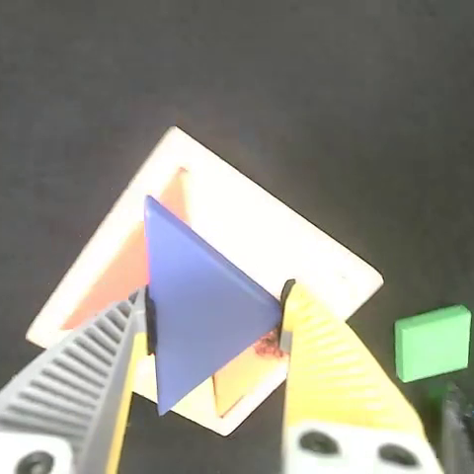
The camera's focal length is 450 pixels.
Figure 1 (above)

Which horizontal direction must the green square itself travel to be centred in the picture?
left
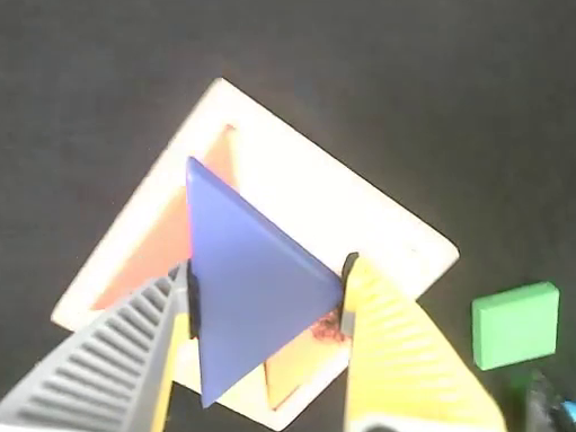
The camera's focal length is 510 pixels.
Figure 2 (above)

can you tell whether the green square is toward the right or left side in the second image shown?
right
